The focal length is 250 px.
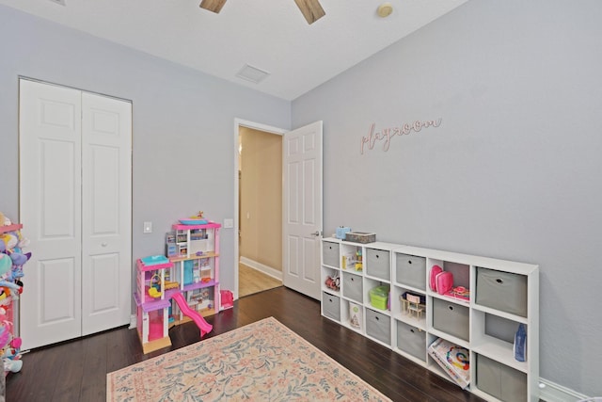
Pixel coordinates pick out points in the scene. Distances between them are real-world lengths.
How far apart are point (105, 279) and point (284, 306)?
1.97m

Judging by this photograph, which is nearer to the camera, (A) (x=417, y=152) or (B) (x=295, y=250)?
(A) (x=417, y=152)

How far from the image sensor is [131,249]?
8.72ft

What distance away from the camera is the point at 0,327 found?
59.7 inches

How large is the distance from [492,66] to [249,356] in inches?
120

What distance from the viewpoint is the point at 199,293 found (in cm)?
300

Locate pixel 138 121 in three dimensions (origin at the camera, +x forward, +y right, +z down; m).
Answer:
(2.69, -1.76, -0.86)

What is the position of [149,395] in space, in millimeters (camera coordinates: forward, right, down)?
(1697, -1039, 1332)

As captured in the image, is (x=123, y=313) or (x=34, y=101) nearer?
(x=34, y=101)

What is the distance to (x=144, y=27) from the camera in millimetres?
2346

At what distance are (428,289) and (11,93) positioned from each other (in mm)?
3865

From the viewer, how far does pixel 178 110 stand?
9.64ft

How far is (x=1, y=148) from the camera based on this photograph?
208 centimetres

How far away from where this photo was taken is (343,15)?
2.18 meters

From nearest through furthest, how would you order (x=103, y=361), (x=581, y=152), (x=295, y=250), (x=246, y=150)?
(x=581, y=152), (x=103, y=361), (x=295, y=250), (x=246, y=150)

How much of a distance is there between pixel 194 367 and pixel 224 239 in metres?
1.54

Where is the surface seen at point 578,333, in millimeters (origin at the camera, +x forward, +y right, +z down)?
(1570, 1753, 839)

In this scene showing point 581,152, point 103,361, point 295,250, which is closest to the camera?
point 581,152

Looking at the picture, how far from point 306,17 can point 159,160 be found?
83.8 inches

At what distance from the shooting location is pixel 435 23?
7.34 ft

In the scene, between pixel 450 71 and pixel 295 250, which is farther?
pixel 295 250

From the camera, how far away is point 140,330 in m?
2.38

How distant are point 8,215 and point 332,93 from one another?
3.45 meters
